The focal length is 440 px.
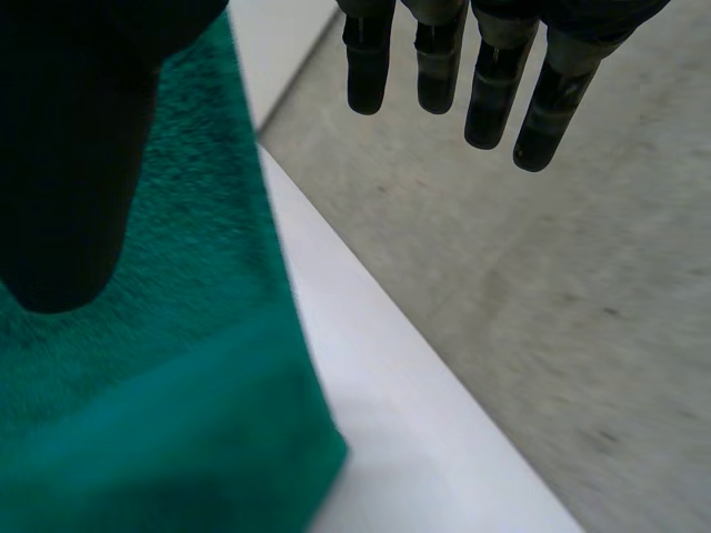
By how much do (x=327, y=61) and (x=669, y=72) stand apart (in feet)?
1.844

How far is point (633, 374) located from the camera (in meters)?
0.405

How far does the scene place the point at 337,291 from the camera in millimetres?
481

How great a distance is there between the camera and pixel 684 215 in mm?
408

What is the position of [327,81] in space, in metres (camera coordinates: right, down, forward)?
(-0.045, -0.336, 0.809)

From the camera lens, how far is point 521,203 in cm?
51.5

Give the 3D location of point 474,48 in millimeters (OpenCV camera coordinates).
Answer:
(173, -302, 610)

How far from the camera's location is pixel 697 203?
405mm

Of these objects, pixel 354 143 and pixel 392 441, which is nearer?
pixel 392 441

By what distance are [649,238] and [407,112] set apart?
378 mm

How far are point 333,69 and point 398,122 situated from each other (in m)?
0.223

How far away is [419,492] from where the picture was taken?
0.920 ft

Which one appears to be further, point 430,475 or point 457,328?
point 457,328

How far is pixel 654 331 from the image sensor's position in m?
0.402

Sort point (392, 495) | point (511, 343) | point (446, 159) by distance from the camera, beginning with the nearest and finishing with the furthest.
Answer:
point (392, 495)
point (511, 343)
point (446, 159)

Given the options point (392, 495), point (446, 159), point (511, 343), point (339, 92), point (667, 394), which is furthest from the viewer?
point (339, 92)

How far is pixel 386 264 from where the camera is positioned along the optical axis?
24.47 inches

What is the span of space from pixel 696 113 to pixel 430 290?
329 millimetres

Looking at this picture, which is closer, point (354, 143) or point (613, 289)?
point (613, 289)

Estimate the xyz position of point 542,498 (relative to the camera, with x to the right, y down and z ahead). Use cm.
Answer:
(17.6, 21.7, 40.0)

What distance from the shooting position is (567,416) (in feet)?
1.417

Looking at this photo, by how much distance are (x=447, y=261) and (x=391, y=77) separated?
33.5 cm

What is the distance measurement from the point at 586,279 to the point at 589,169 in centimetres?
12.3
